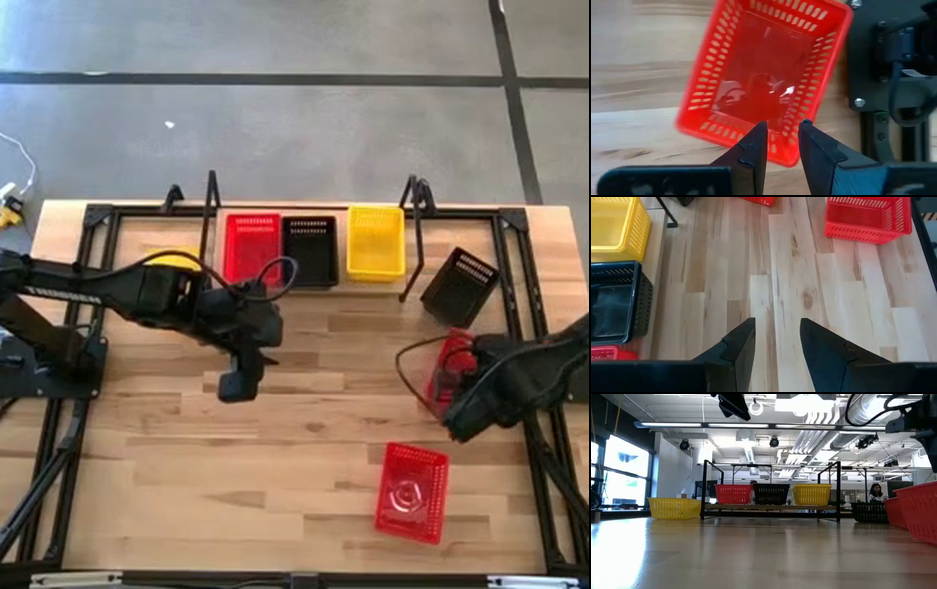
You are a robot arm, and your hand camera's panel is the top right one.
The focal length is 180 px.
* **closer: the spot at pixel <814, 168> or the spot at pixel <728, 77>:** the spot at pixel <814, 168>
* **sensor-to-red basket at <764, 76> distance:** 21 cm
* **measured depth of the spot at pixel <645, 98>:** 20 cm
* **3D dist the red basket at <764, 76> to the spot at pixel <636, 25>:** 15 cm
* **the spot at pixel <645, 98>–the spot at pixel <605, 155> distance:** 8 cm
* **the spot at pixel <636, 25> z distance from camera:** 19 cm
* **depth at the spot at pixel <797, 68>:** 21 cm
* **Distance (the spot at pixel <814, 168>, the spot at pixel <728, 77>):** 15 cm
